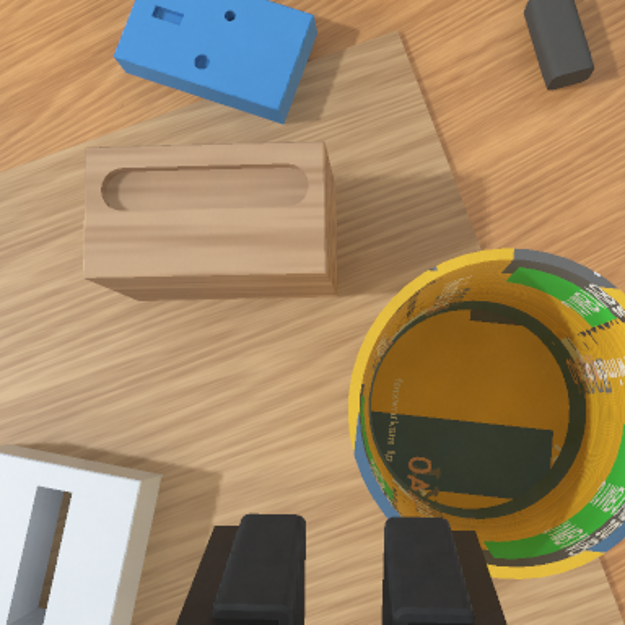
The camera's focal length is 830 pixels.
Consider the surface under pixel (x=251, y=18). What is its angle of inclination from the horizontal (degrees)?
around 0 degrees

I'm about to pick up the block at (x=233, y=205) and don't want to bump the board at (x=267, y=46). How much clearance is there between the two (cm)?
around 2.5 cm

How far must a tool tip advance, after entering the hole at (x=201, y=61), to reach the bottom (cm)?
around 0.4 cm

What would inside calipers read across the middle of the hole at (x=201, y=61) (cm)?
around 0.6 cm

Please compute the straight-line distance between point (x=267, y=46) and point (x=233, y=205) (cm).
around 7.8 cm

